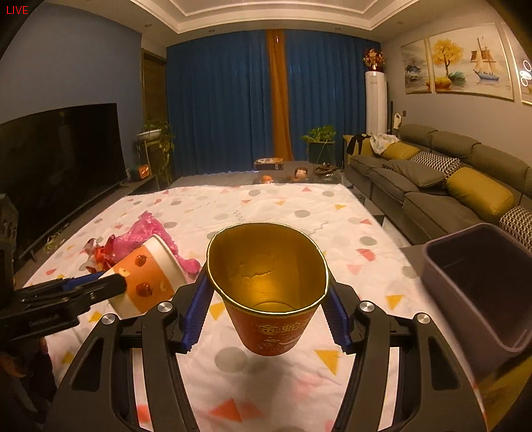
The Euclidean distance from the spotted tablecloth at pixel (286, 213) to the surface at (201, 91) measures 3.09 m.
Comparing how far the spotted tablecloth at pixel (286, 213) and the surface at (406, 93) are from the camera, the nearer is the spotted tablecloth at pixel (286, 213).
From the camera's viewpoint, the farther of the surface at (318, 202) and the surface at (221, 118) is the surface at (221, 118).
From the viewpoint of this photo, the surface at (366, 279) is 0.24 m away.
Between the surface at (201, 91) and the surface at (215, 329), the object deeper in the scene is the surface at (201, 91).
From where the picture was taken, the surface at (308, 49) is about 2.30 m away.
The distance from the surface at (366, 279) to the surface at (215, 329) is 0.20 m.
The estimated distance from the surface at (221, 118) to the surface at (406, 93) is 2.79 m.
